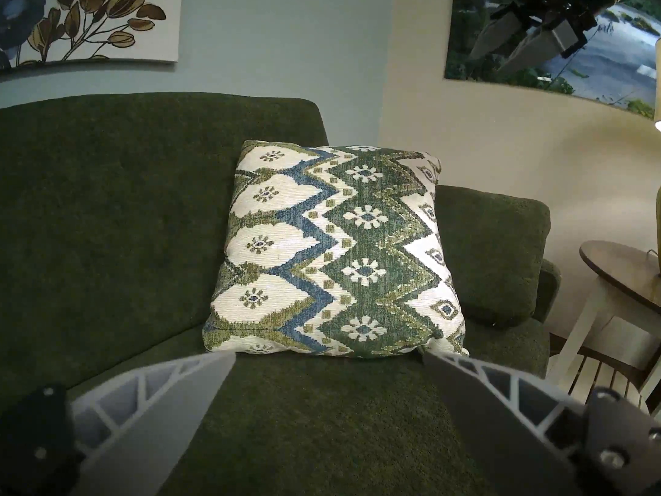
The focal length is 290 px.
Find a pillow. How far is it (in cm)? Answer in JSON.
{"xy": [333, 267], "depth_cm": 41.1}
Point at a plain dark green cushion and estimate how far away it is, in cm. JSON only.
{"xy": [492, 234], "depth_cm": 56.0}
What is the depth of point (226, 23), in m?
0.793
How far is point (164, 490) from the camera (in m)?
0.269
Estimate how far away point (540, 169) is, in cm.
125.6
